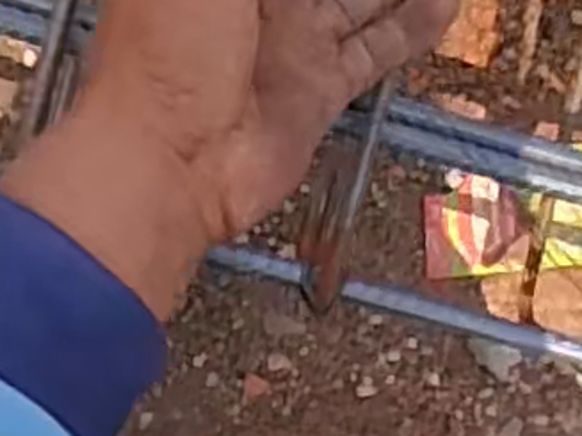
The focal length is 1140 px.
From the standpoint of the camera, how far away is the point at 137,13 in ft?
0.989

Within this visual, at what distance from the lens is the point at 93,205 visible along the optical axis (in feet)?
0.987

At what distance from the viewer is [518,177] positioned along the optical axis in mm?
416

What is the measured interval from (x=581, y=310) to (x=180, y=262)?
35.0cm

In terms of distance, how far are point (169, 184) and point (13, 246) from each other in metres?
0.045

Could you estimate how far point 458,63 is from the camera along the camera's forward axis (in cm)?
58.4

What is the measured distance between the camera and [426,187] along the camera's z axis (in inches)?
23.41

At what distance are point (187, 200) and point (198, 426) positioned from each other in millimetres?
296

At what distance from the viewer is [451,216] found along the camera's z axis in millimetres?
596

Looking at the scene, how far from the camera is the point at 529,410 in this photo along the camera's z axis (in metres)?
0.606

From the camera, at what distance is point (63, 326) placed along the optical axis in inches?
11.27

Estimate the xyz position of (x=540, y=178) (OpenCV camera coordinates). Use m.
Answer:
(0.092, -0.014, 0.415)

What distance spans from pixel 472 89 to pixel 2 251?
0.352 m

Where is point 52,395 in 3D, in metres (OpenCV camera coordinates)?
(-0.058, 0.043, 0.281)

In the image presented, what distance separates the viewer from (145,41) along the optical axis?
30.2 centimetres

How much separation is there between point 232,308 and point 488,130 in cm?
21.2

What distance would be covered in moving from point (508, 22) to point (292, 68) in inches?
10.28

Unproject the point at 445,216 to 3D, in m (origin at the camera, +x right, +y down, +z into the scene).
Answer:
(0.082, -0.001, 0.596)
